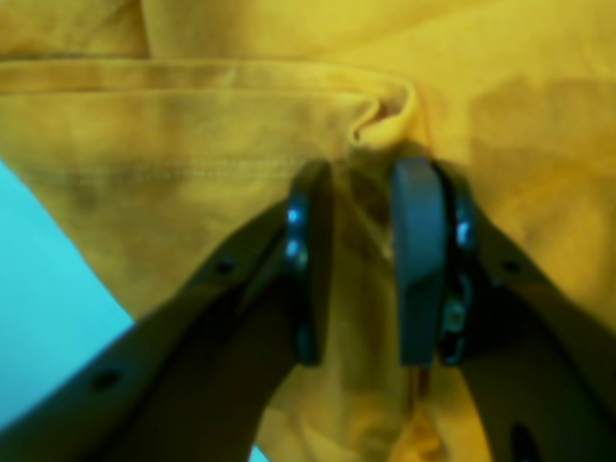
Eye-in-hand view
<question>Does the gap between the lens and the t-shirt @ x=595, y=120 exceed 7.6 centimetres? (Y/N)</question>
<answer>Y</answer>
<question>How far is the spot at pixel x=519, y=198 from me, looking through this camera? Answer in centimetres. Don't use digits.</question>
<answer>eleven centimetres</answer>
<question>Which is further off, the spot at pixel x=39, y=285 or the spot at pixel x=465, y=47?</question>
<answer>the spot at pixel x=39, y=285</answer>
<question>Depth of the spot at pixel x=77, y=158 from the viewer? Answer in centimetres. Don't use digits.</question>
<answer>thirteen centimetres</answer>
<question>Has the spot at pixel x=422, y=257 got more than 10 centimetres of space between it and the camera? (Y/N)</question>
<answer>N</answer>
